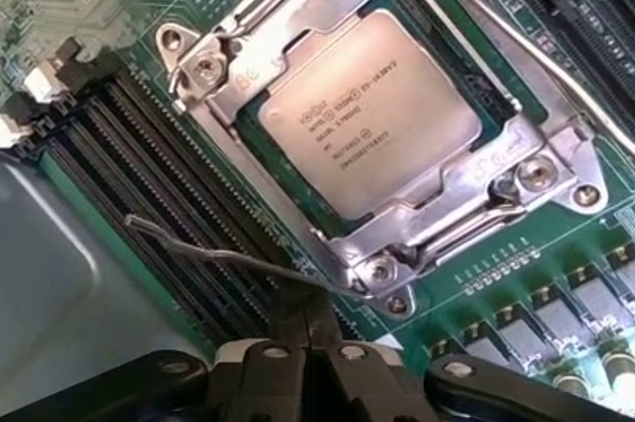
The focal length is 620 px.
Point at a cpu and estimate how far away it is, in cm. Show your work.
Pixel: (367, 112)
Edge pixels: (296, 167), (430, 57)
Size in the image = sqrt((430 - 296)^2 + (167 - 57)^2) = 173 px
Real size ≈ 4.2 cm
Distance = focal length * real size / size in the image = 620 * 4.2 / 173 = 15.1 cm
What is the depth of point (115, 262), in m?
0.195
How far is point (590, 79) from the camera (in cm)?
13.7
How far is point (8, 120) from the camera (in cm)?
17.0
